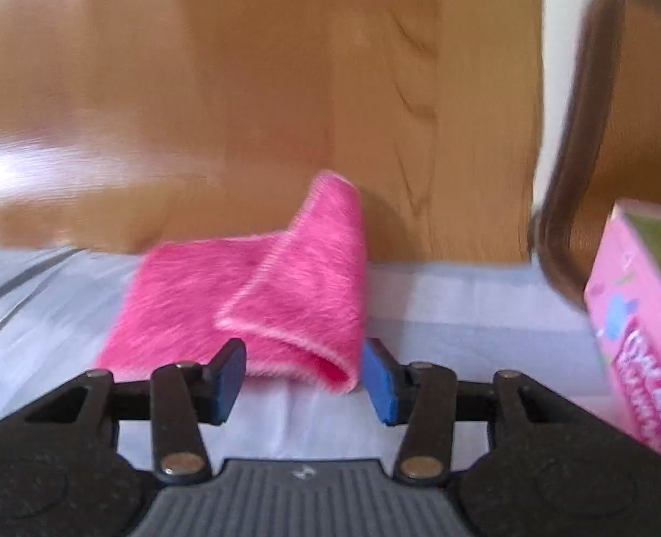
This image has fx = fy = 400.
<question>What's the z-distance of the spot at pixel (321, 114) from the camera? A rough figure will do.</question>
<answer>roughly 33 cm</answer>
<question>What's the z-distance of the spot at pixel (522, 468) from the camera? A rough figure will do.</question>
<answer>roughly 6 cm</answer>
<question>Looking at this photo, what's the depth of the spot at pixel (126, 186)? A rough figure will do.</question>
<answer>roughly 36 cm</answer>
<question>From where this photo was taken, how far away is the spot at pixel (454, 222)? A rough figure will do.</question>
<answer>roughly 36 cm</answer>
